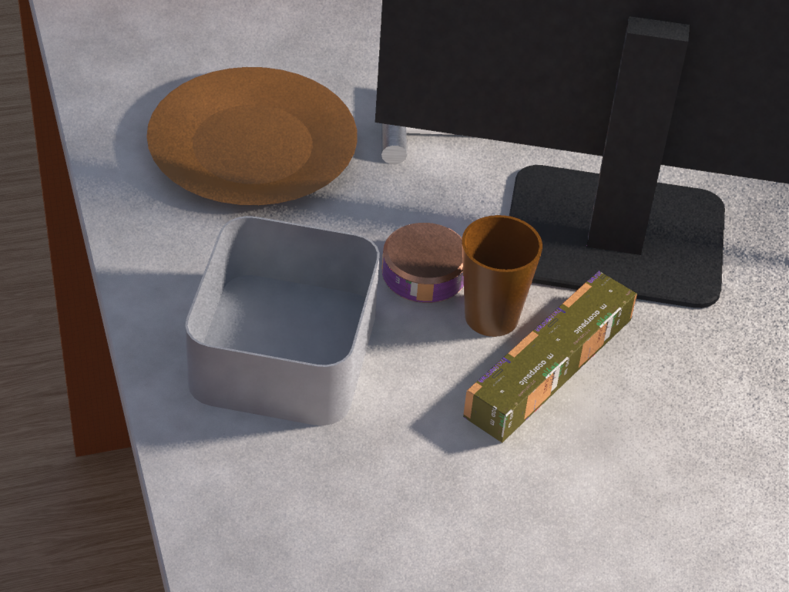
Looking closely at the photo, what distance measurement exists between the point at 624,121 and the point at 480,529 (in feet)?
1.347

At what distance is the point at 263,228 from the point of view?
1657mm

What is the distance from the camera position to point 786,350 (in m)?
1.679

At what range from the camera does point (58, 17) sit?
6.484 ft

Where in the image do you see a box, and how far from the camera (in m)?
(548, 356), 1.604 m

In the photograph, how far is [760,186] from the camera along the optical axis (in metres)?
1.842

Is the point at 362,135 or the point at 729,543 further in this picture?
the point at 362,135

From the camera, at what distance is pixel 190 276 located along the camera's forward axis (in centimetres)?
170.4

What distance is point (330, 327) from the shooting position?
1.663 m

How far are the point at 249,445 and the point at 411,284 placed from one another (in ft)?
0.775

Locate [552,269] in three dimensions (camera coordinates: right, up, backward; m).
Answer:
(0.157, 0.026, -1.724)

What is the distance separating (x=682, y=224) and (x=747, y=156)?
0.444 ft

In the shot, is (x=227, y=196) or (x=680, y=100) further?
(x=227, y=196)

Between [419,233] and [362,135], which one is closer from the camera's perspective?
[419,233]

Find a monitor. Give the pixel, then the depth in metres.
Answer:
[610,107], 1.651 metres

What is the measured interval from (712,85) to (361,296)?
0.391 m

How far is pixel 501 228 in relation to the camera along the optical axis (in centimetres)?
164.8

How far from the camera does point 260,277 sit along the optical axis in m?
1.704

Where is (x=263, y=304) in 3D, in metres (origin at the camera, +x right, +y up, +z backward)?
(-0.127, -0.009, -1.679)
